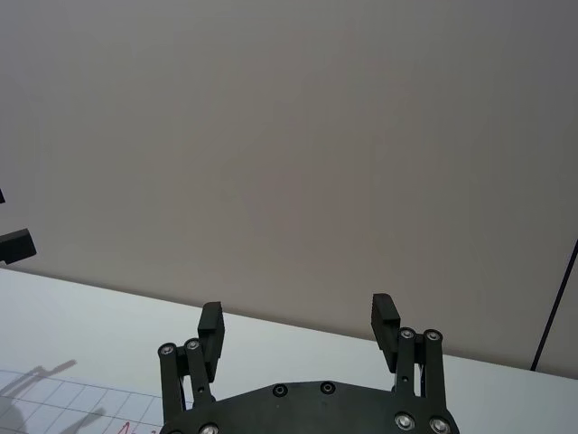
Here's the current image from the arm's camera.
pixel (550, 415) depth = 348 mm
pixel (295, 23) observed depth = 316 mm
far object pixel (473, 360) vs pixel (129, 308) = Pixel (129, 308)
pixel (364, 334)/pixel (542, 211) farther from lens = Pixel (364, 334)
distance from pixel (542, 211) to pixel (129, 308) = 495 mm
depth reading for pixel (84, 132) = 425 mm
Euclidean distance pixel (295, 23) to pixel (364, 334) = 356 mm
